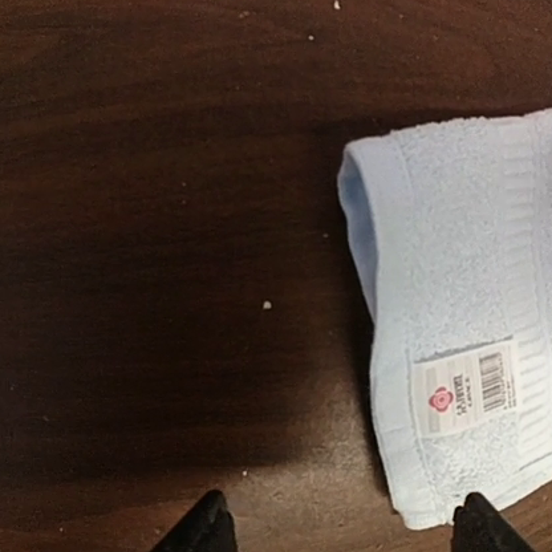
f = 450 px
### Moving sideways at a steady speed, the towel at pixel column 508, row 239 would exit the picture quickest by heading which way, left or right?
right

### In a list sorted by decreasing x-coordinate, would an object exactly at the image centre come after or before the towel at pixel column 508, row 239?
after

